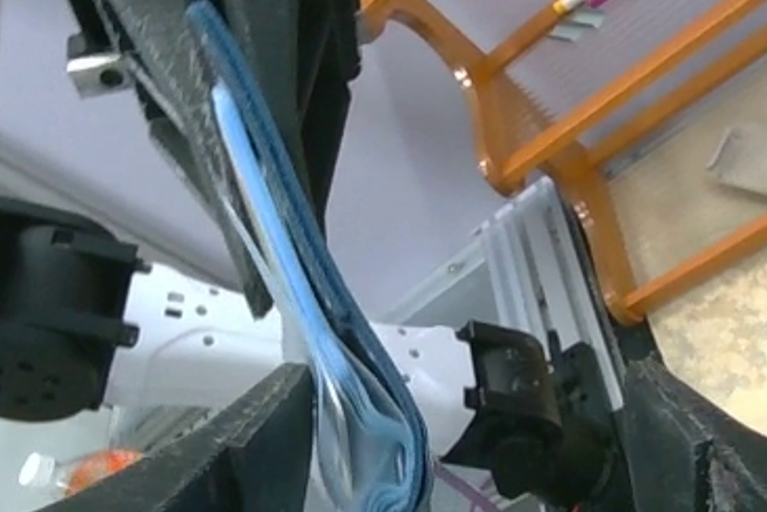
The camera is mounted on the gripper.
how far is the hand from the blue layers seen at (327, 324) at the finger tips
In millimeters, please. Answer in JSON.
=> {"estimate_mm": 42}
